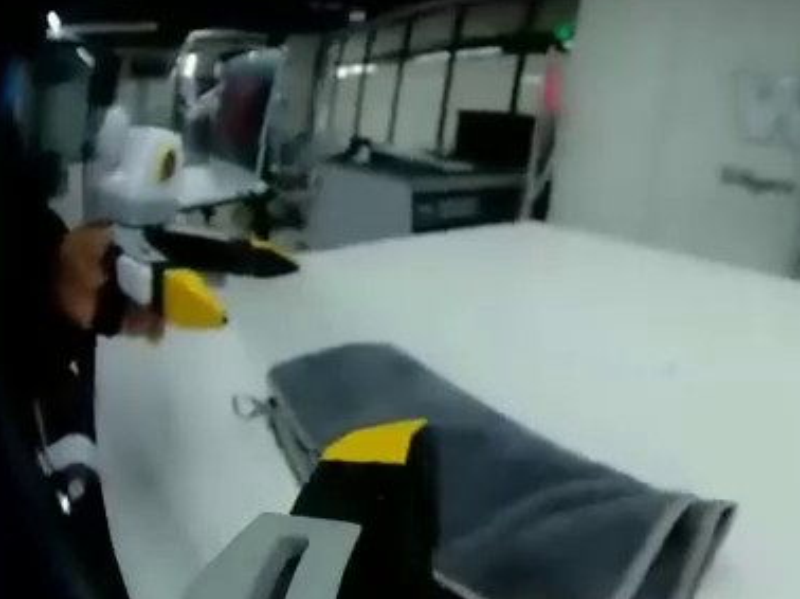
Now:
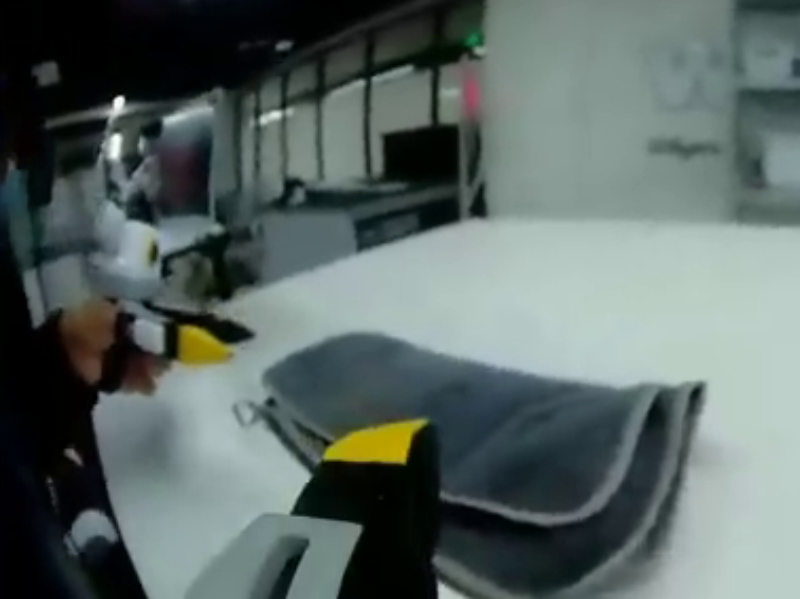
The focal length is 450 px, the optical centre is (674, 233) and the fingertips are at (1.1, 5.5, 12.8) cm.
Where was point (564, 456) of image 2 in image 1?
[571, 562]
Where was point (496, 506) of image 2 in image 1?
out of view
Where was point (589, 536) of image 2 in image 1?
out of view
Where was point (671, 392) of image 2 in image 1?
[701, 507]
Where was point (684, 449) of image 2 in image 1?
[699, 578]
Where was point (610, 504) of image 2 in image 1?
out of view
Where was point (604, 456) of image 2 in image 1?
[613, 572]
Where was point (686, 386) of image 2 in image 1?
[718, 504]
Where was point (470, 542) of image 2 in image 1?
out of view
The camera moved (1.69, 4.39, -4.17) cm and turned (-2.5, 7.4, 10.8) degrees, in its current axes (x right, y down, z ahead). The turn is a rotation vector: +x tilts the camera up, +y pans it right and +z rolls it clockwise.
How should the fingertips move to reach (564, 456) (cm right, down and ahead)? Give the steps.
Match in image 1: (571, 562)
Lens distortion: too large to triangulate
Depth: about 21.5 cm
Right of the camera: about -5.9 cm
Down from the camera: about 12.0 cm
From the fingertips = (right, down, depth) - fingertips = (-5.9, 12.0, 21.5) - (1.1, 5.5, 12.8) = (-7.0, 6.5, 8.7) cm
If I closed now, would that point be between the fingertips? no
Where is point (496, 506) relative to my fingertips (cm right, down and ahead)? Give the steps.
Match in image 1: out of view, so can't triangulate
Depth: about 17.9 cm
Right of the camera: about -8.8 cm
Down from the camera: about 13.5 cm
From the fingertips = (right, down, depth) - fingertips = (-8.8, 13.5, 17.9) - (1.1, 5.5, 12.8) = (-9.9, 8.0, 5.1) cm
If I closed now, would that point be between the fingertips? no
